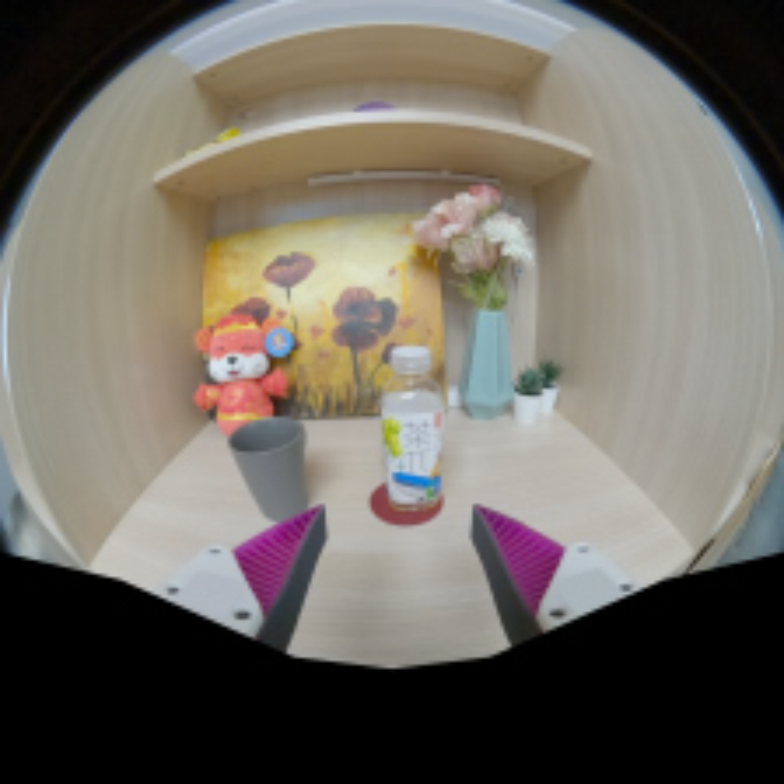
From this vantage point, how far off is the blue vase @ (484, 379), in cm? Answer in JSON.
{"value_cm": 52.0}
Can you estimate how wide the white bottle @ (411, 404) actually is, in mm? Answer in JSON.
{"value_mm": 59}
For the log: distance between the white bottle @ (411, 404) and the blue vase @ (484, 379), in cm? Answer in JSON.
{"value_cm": 27.5}
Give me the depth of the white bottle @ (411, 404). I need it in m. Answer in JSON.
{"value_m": 0.287}
